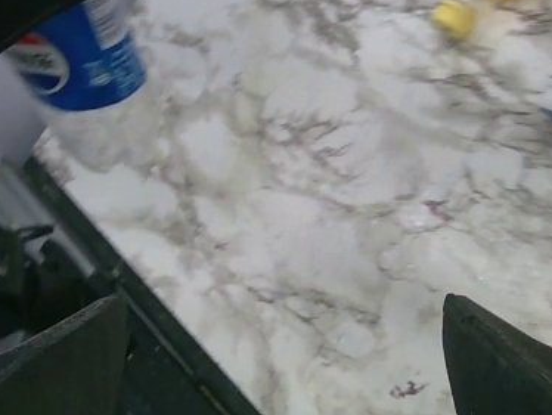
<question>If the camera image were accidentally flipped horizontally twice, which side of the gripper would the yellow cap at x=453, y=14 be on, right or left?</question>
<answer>Right</answer>
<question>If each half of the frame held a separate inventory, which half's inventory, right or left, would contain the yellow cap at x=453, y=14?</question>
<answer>Right</answer>
